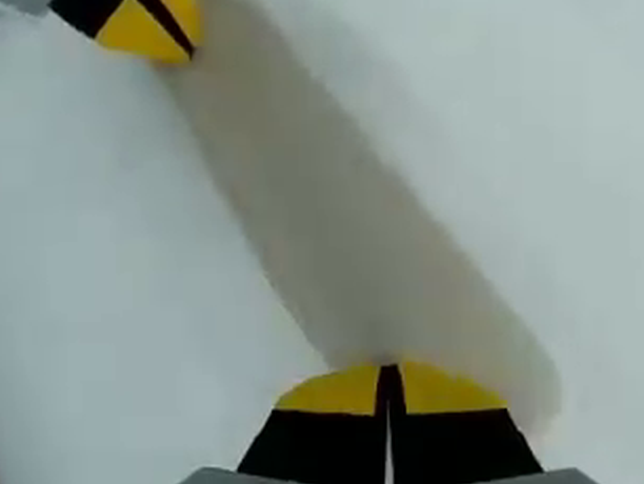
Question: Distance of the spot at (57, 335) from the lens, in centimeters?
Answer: 21.3 cm

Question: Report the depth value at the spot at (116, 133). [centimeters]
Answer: 21.4 cm

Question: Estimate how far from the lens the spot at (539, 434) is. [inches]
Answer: 5.4 in

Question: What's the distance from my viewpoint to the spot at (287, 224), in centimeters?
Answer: 17.6 cm

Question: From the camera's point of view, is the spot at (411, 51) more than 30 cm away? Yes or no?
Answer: No

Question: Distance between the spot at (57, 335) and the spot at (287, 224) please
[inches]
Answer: 6.0 in

